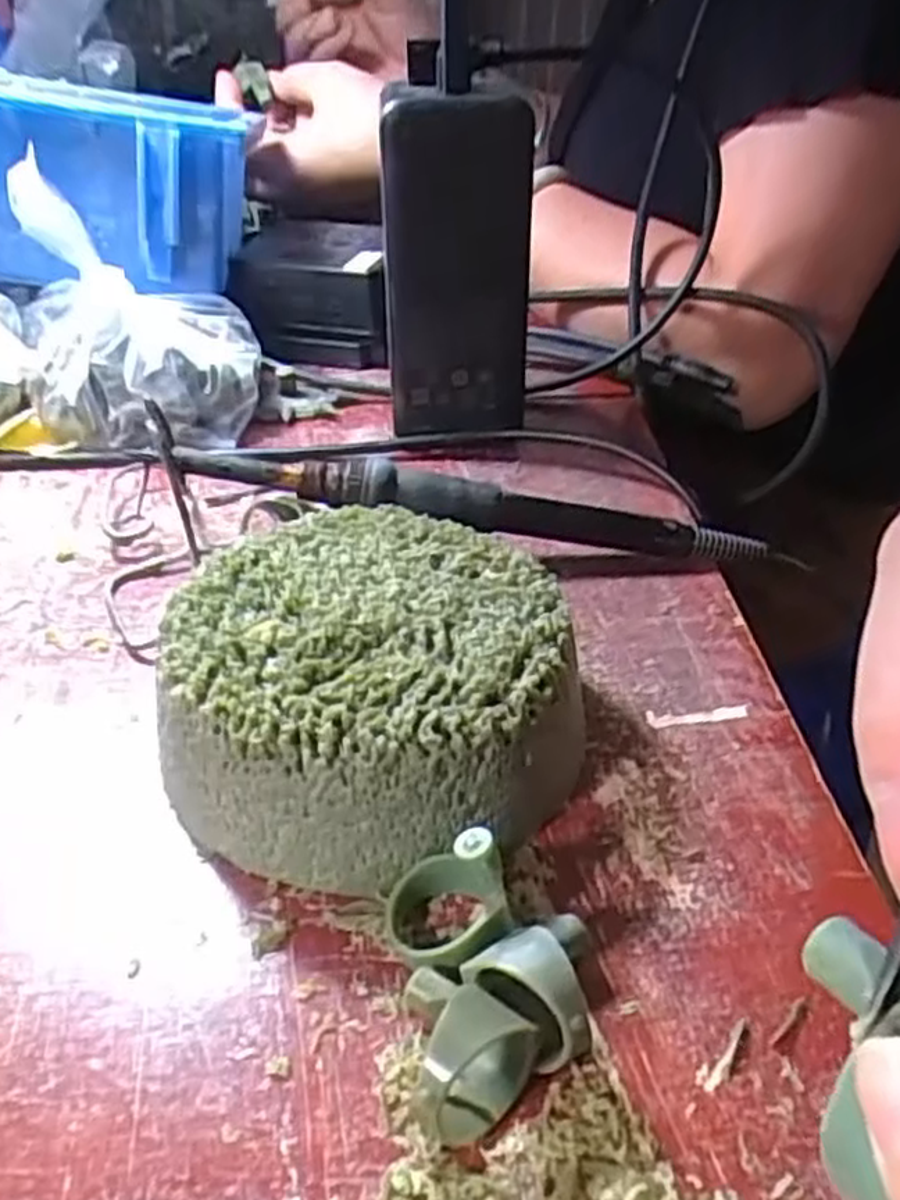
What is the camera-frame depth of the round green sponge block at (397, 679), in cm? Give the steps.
Edge pixels: (157, 701), (583, 701)
Physical size parallel to the image plane ≈ 11.0 cm
Apparent size = 583 − 157 = 426 px
Focal length ≈ 950 px
Depth = focal length × physical size / apparent size = 950 × 11.0 / 426 = 24.5 cm
